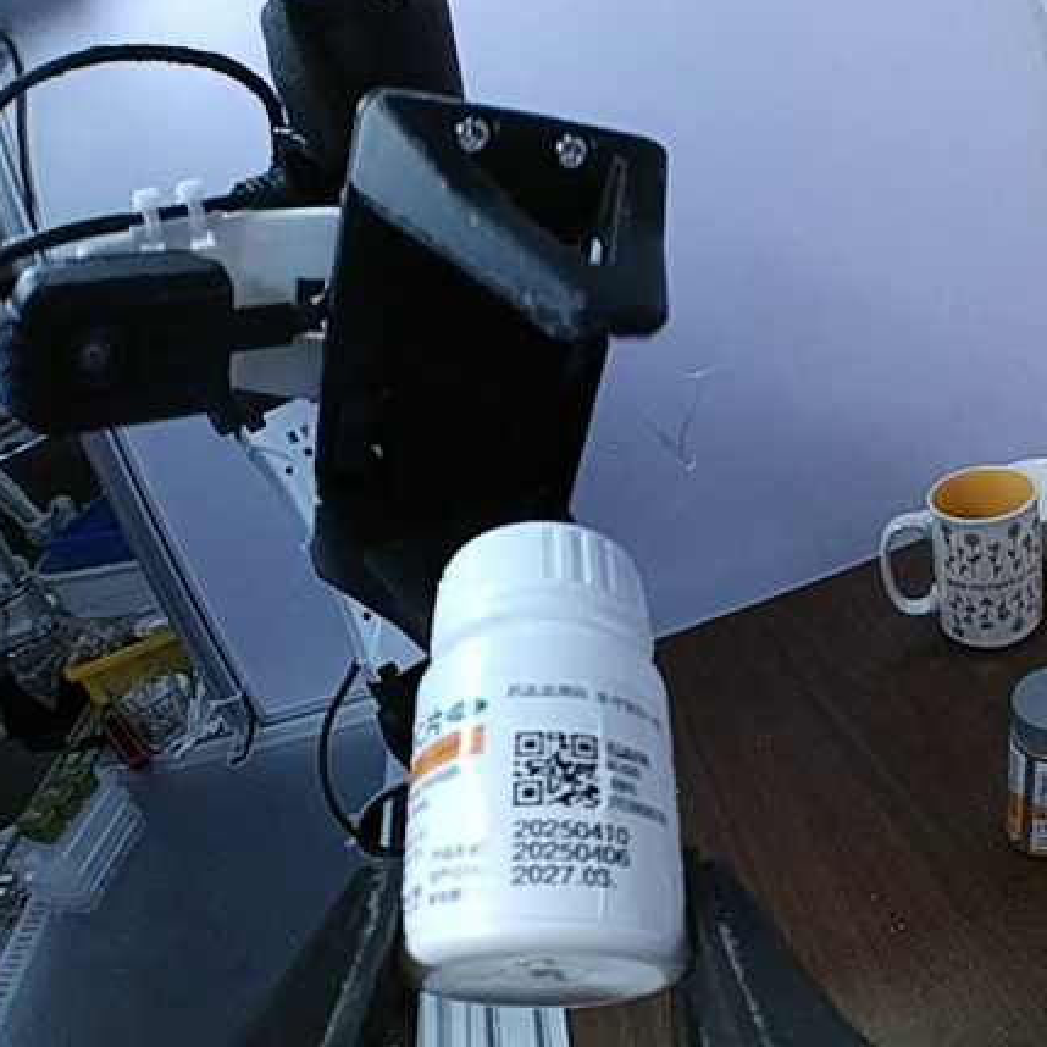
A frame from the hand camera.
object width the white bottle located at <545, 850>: 0.029 metres
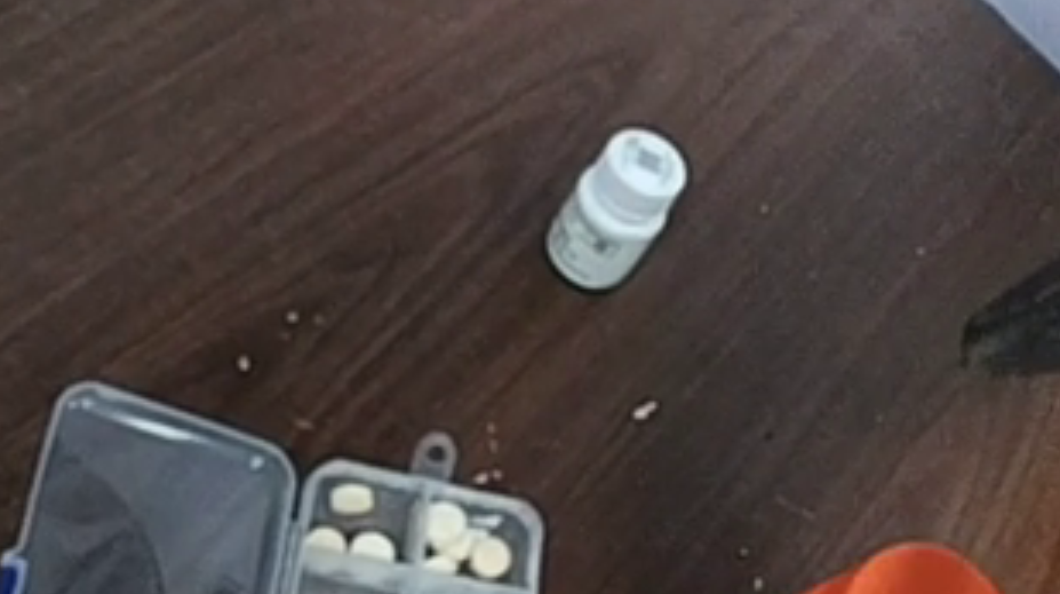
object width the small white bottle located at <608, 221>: 0.029 metres
